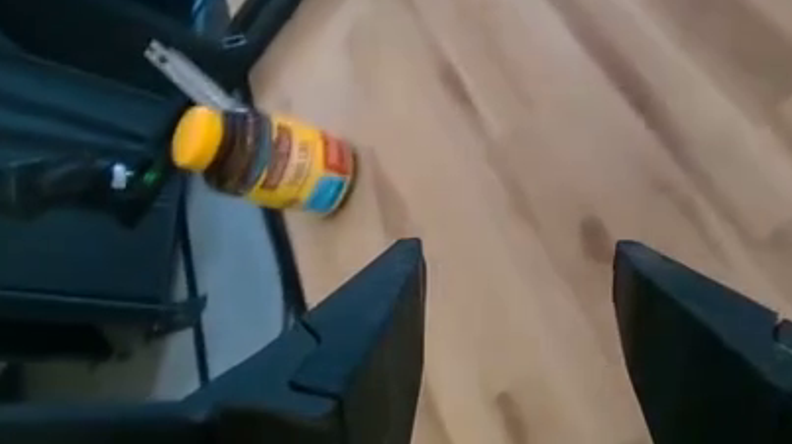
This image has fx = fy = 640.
The yellow cap is how far from the camera? Measure in inches.
approximately 18.7in
Edge to edge, how wide is the yellow-capped bottle? Measure in inches.
approximately 2.7in
i need the depth for the yellow-capped bottle
Measure in inches.
approximately 19.3in
What is the length of the yellow-capped bottle at its widest or tallest, whichever is longer? Measure in inches.
approximately 5.6in
